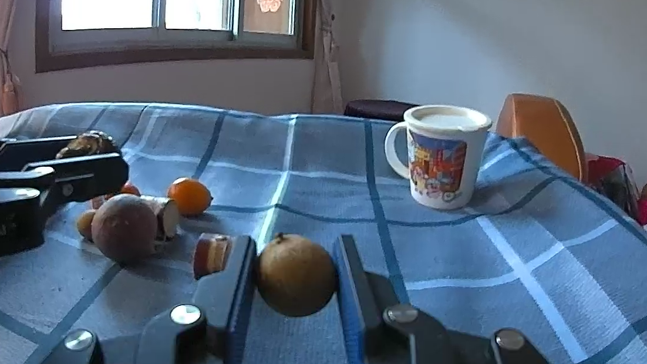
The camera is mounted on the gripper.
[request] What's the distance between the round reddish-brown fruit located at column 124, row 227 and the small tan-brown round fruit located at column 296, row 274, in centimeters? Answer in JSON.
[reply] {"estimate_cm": 17.4}
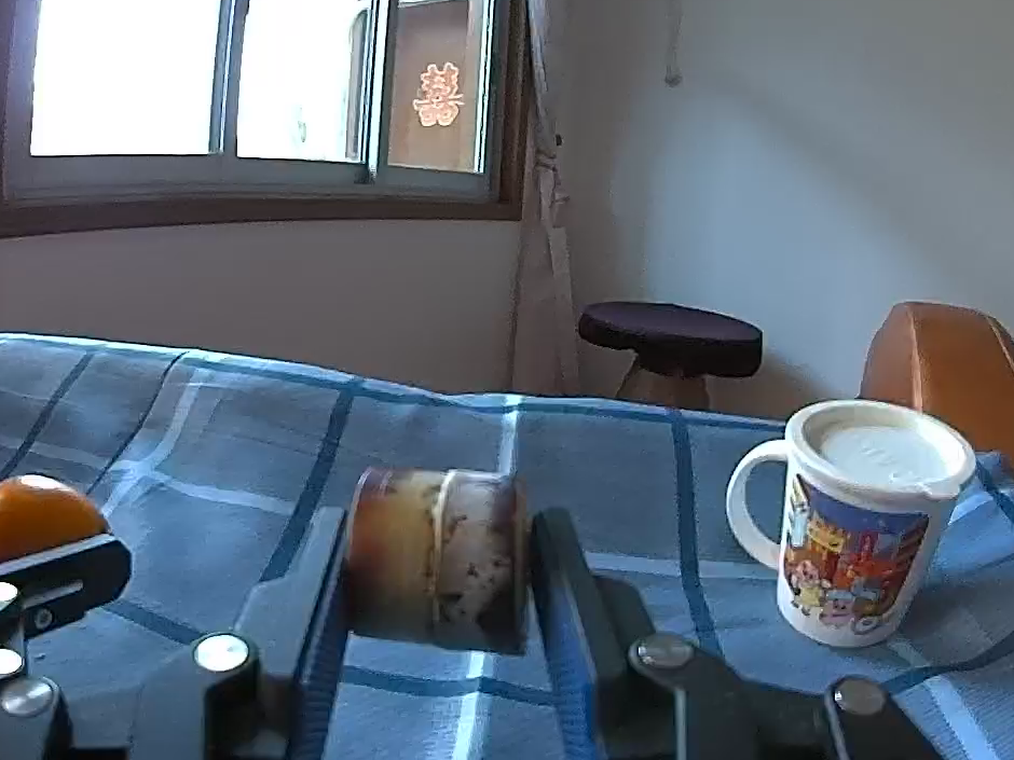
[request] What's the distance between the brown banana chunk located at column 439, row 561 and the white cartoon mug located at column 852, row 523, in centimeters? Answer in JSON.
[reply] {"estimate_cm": 22.4}
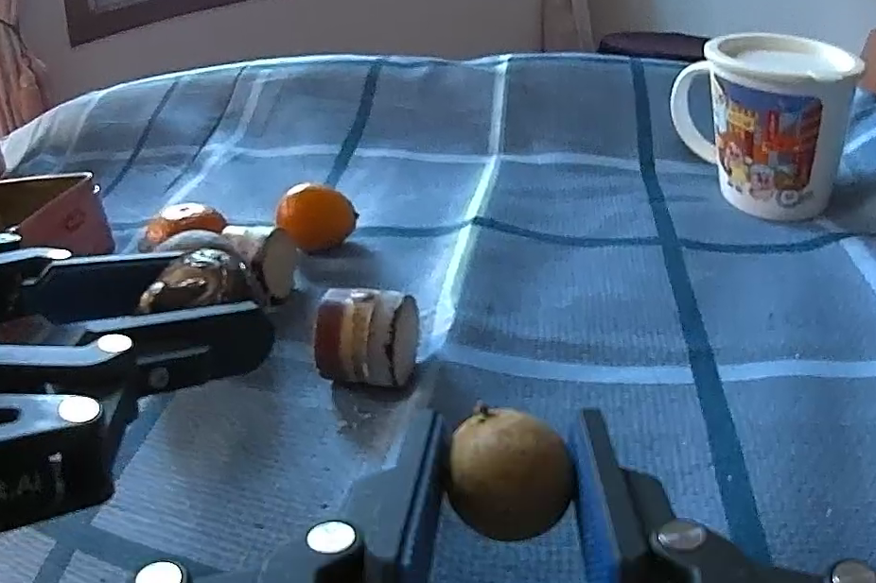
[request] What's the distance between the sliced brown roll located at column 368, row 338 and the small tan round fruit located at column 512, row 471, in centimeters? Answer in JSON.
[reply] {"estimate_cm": 10.1}
